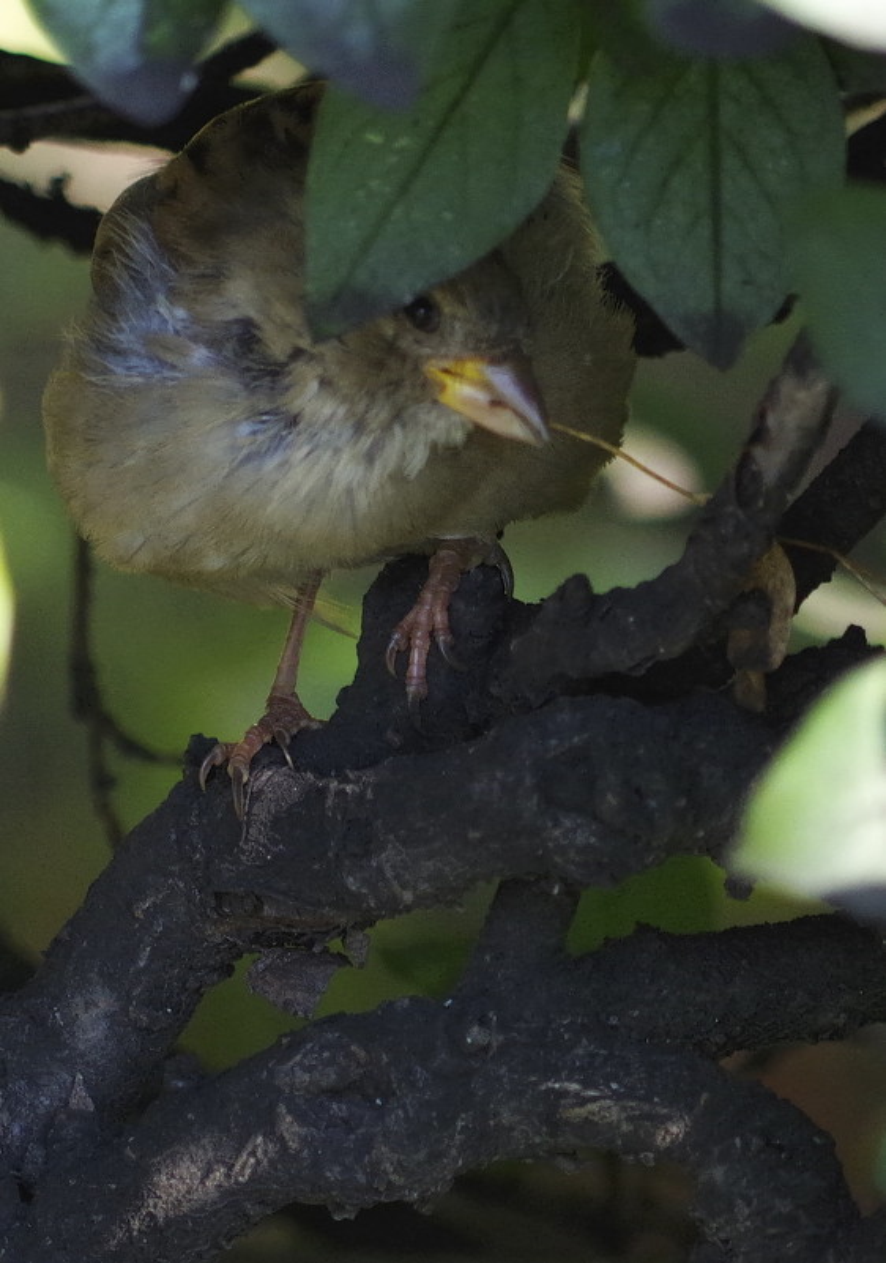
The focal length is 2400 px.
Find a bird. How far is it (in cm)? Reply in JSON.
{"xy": [308, 410], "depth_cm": 31.4}
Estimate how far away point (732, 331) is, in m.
0.232
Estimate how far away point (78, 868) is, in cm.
44.4
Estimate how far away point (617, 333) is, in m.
0.347
